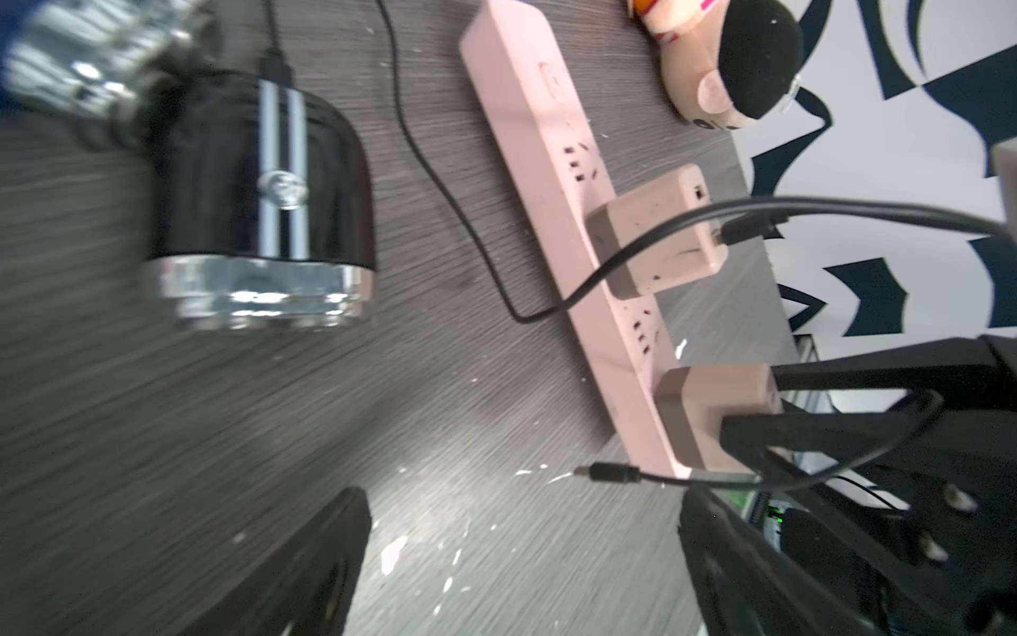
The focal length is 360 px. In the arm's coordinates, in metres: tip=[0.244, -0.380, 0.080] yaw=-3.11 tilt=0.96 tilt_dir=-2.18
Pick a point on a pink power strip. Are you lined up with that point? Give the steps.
Pink power strip: pixel (510, 51)
Where the gripper would land if it went straight down: (417, 473)
Gap right in the image ~ 0.012 m
Gap up in the image ~ 0.167 m
Image right, in the arm's axes = (cos(yaw), sin(yaw)) = (cos(-3.11), sin(-3.11)) = (-1.000, -0.032)
Image up, in the arm's axes = (-sin(yaw), cos(yaw)) = (0.032, -1.000)
Move = gap right * image right + gap up * image up = 0.012 * (-1.000, -0.032) + 0.167 * (0.032, -1.000) = (-0.007, -0.167) m
New position = tip + move = (0.244, -0.380) + (-0.007, -0.167) = (0.237, -0.547) m
Length of the move = sqrt((-0.007)**2 + (-0.167)**2) = 0.167 m
Lined up (within 0.02 m)? 0.167 >= 0.02, so no
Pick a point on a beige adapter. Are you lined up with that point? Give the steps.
Beige adapter: pixel (686, 257)
Where the gripper would land if it went straight down: (417, 473)
Gap right in the image ~ 0.074 m
Gap up in the image ~ 0.079 m
Image right, in the arm's axes = (cos(yaw), sin(yaw)) = (cos(-3.11), sin(-3.11)) = (-1.000, -0.032)
Image up, in the arm's axes = (-sin(yaw), cos(yaw)) = (0.032, -1.000)
Move = gap right * image right + gap up * image up = 0.074 * (-1.000, -0.032) + 0.079 * (0.032, -1.000) = (-0.071, -0.081) m
New position = tip + move = (0.244, -0.380) + (-0.071, -0.081) = (0.173, -0.461) m
Length of the move = sqrt((-0.071)**2 + (-0.081)**2) = 0.108 m
Lined up (within 0.02 m)? 0.108 >= 0.02, so no
